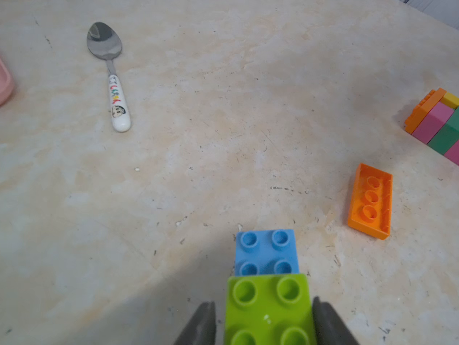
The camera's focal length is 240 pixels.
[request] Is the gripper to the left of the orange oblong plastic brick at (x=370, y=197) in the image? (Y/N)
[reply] Y
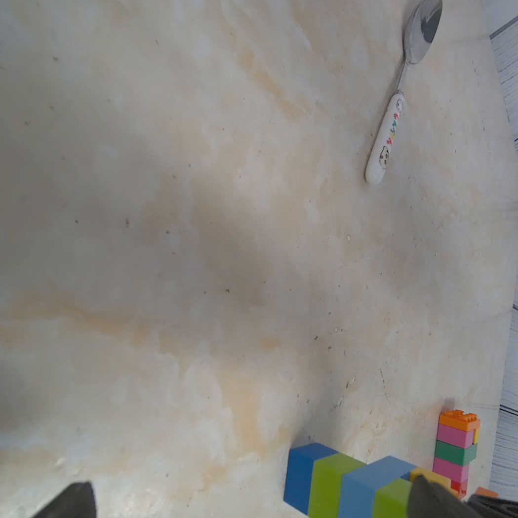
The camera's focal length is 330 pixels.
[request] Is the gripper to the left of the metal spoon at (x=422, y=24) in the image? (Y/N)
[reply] Y
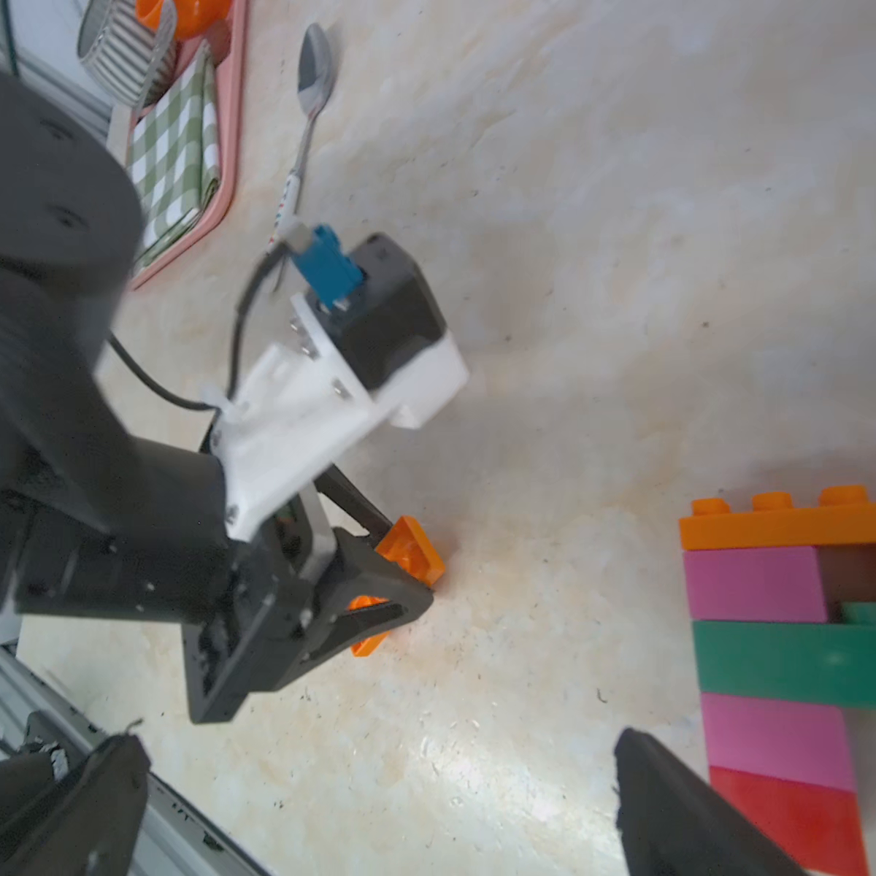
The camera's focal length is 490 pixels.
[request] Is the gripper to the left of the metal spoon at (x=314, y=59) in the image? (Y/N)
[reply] N
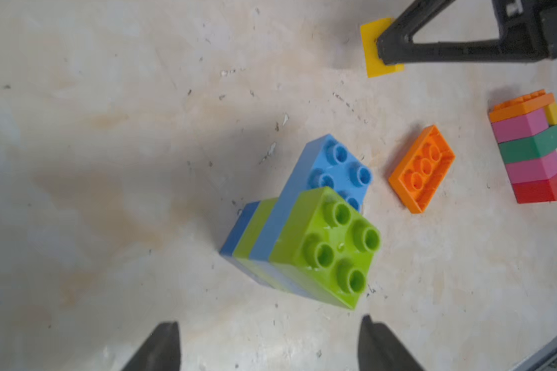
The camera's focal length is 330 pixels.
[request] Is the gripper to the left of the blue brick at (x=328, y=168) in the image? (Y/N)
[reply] Y
